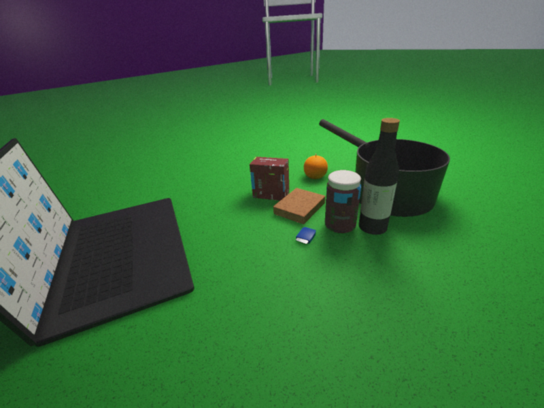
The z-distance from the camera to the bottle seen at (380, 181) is 52 centimetres.
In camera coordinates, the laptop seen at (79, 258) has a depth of 56 centimetres.
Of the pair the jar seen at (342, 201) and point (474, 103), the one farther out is point (474, 103).
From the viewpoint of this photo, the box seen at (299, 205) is 66 centimetres away.
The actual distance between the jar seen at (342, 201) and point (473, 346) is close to 29 centimetres.
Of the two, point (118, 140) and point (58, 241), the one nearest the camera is point (58, 241).
